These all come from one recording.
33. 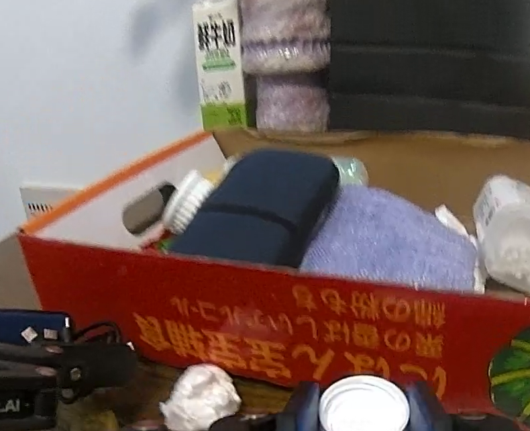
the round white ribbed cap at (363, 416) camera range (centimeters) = 12.4
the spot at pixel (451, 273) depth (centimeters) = 22.2
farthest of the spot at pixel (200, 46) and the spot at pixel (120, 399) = spot at pixel (200, 46)
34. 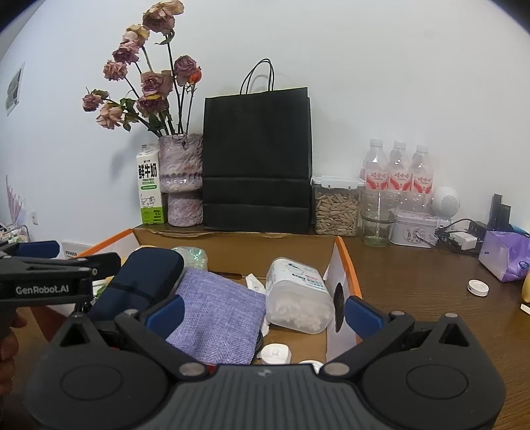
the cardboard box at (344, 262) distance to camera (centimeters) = 24.8
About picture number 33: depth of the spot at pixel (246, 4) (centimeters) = 64.2
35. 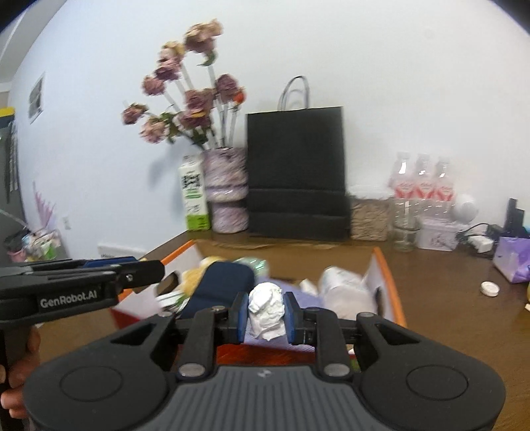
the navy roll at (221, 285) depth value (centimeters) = 30.0
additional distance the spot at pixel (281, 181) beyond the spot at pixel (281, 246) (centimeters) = 19.2
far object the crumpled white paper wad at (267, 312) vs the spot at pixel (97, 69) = spot at pixel (97, 69)
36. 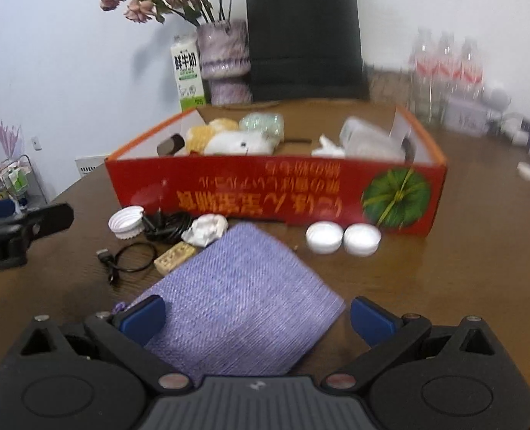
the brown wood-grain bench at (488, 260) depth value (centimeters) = 19.2
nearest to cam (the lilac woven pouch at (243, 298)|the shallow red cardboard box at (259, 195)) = lilac woven pouch
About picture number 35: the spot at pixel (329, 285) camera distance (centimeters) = 31.3
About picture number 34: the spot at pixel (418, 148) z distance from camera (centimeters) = 49.7
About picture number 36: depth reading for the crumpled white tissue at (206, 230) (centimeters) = 24.3
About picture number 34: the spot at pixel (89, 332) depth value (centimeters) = 6.3
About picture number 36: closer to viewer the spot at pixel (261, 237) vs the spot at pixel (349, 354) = spot at pixel (349, 354)
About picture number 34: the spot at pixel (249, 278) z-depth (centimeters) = 31.4
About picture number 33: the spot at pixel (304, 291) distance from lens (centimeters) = 18.9
